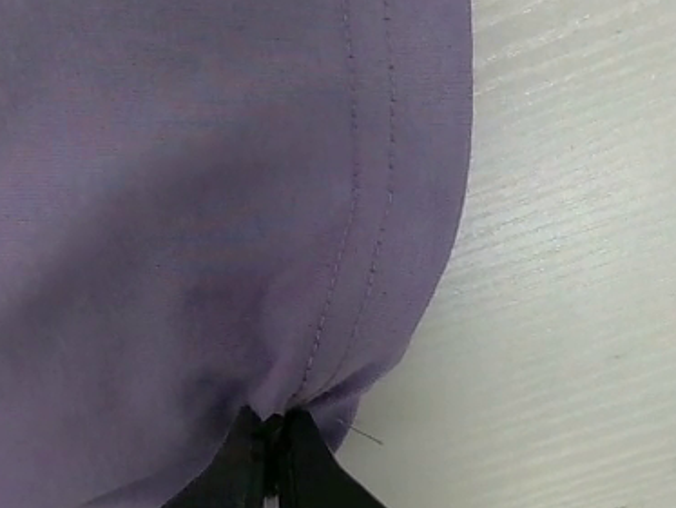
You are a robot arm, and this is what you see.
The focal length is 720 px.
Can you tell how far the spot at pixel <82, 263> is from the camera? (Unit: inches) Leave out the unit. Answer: 5.1
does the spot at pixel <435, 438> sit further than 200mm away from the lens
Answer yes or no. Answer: No
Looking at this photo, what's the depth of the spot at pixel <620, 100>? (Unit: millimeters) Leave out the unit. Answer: 124
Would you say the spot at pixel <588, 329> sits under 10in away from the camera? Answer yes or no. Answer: Yes
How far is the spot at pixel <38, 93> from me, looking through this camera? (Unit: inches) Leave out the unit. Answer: 4.7
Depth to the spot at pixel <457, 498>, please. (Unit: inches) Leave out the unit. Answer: 6.1
